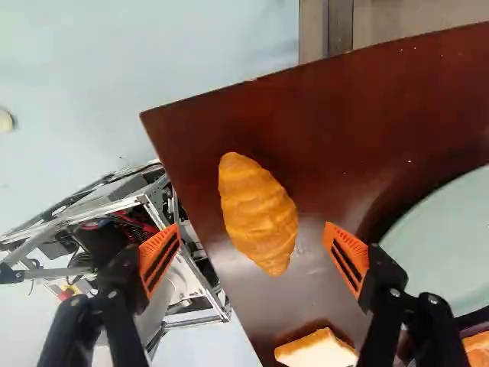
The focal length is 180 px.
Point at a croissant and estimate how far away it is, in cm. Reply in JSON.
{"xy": [258, 209], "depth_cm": 15.2}
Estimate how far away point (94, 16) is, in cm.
71.3
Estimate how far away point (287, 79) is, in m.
0.14
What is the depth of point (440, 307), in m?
0.09
